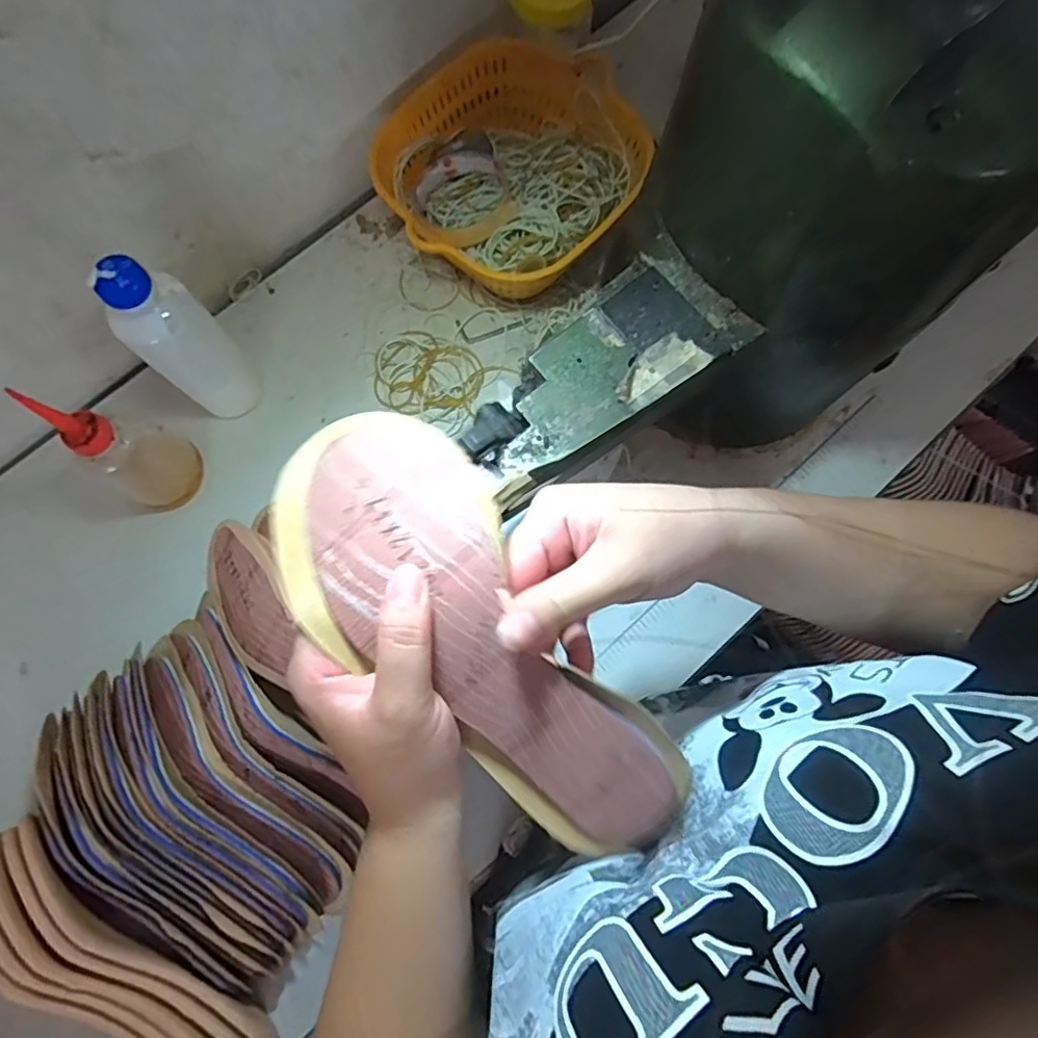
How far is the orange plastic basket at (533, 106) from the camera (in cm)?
53.9
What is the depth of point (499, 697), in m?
0.265
